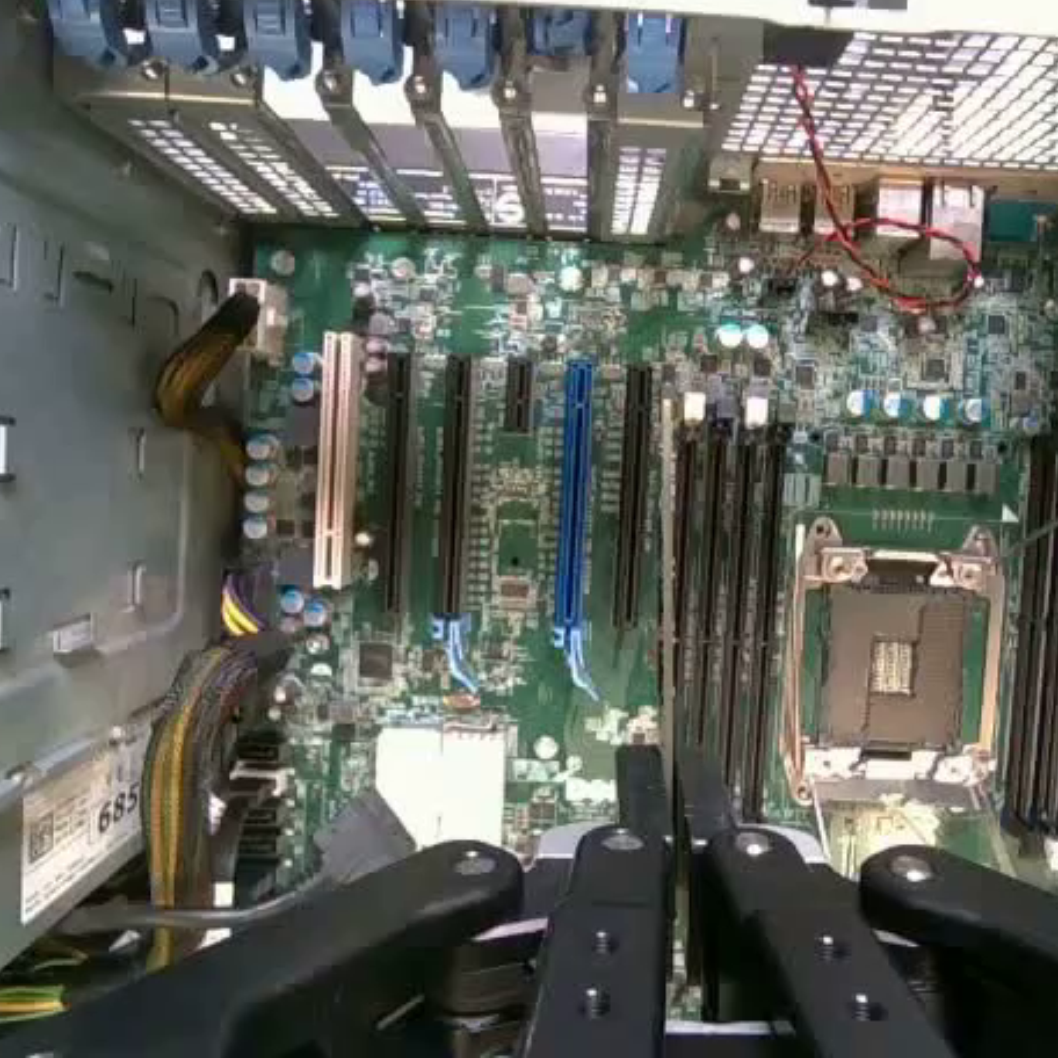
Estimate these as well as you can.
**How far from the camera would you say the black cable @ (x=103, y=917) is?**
The camera depth at the black cable @ (x=103, y=917) is 0.240 m.

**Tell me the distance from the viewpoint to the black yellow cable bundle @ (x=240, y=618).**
The black yellow cable bundle @ (x=240, y=618) appears at a camera distance of 0.281 m.

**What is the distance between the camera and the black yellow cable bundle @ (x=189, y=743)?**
The black yellow cable bundle @ (x=189, y=743) is at a depth of 0.236 m.

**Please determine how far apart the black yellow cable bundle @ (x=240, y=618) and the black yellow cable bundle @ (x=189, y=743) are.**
The black yellow cable bundle @ (x=189, y=743) lies at a distance from the black yellow cable bundle @ (x=240, y=618) of about 0.053 m.

